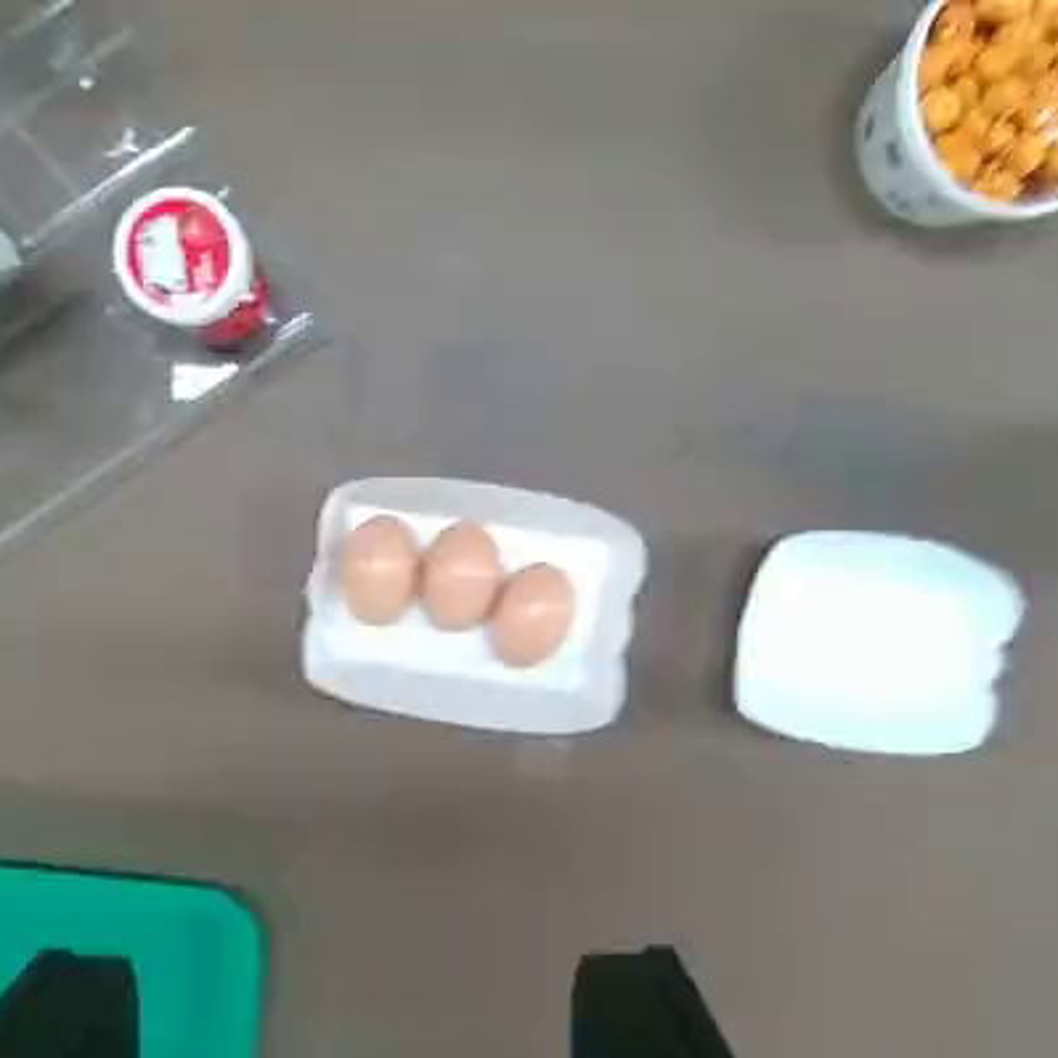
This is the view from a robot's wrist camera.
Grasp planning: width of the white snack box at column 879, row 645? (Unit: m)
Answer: 0.151 m
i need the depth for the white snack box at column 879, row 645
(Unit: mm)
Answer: 559 mm
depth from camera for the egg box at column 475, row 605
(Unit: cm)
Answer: 54.3 cm
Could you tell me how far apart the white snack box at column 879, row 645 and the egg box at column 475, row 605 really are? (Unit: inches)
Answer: 8.8 in
